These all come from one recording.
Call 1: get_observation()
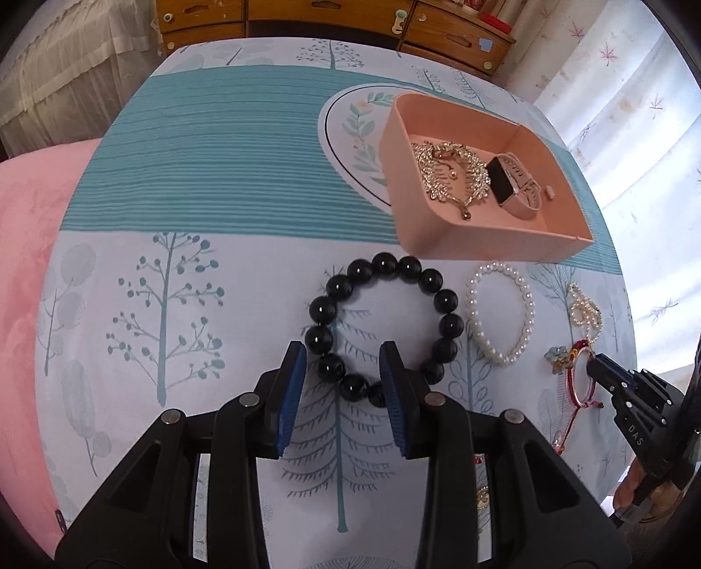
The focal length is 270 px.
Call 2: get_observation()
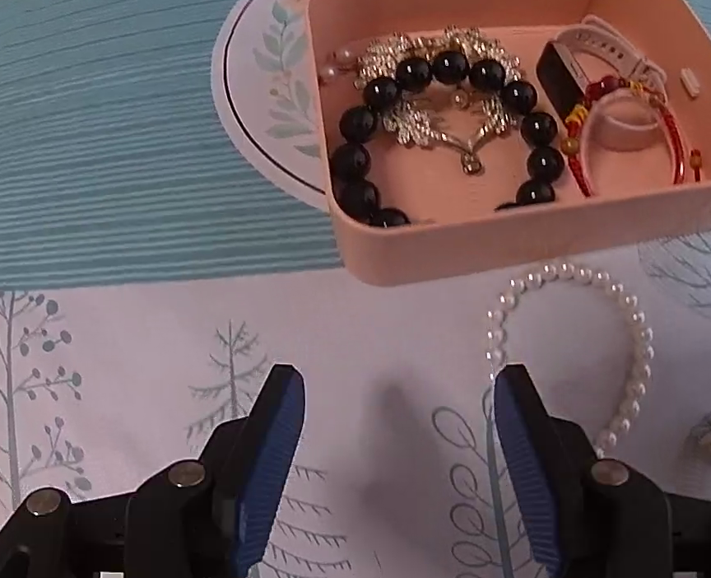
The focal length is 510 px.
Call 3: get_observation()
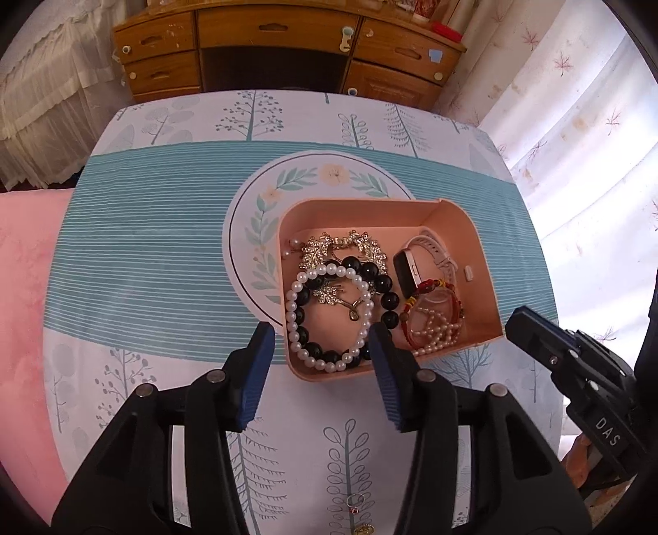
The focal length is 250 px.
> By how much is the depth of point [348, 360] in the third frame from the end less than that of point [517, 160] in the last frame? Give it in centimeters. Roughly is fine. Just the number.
31
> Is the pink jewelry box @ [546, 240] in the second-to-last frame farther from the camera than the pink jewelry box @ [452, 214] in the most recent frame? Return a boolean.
false
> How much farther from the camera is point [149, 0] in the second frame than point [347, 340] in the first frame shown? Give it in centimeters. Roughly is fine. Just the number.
10
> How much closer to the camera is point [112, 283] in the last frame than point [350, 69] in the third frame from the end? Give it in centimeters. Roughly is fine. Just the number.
8
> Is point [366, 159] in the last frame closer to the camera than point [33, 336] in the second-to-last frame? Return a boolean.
false
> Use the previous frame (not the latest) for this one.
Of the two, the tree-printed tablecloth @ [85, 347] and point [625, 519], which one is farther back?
tree-printed tablecloth @ [85, 347]
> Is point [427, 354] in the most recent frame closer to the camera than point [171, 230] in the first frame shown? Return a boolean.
false
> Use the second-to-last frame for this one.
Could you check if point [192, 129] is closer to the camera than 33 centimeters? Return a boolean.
true
